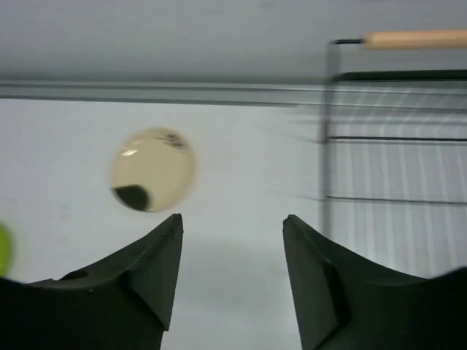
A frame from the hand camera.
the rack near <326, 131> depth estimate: 0.480 m
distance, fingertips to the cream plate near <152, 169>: 0.373 m
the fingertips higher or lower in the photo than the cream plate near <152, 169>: lower
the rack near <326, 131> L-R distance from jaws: right by 0.152 m
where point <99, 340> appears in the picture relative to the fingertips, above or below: below
